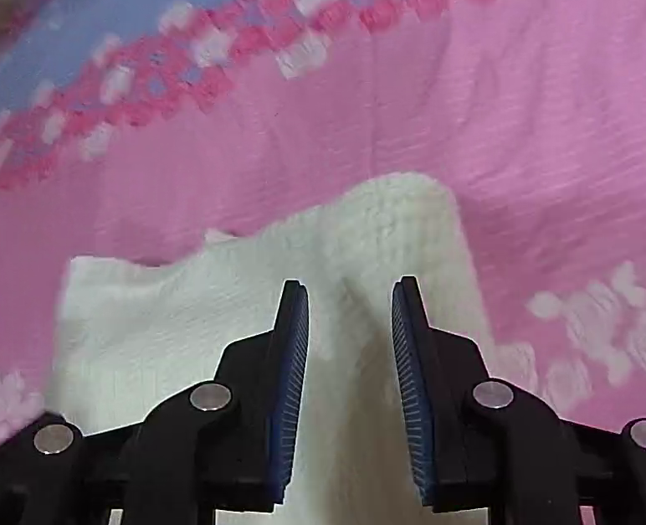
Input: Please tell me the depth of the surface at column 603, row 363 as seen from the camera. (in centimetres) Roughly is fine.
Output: 18 cm
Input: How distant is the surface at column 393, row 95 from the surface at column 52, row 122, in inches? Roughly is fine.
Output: 14 in
